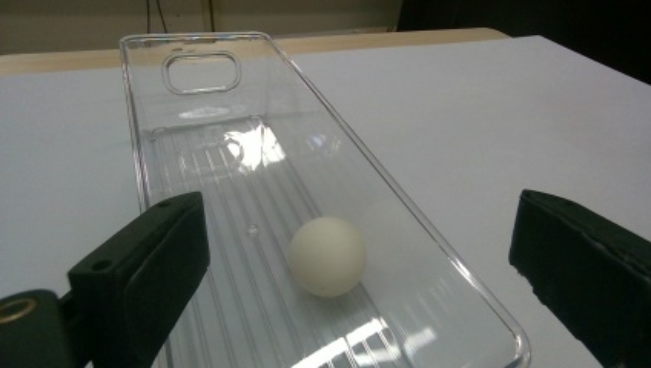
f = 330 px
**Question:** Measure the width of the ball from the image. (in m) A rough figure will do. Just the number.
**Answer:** 0.04

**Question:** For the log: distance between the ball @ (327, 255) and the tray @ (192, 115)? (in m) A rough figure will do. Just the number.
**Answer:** 0.19

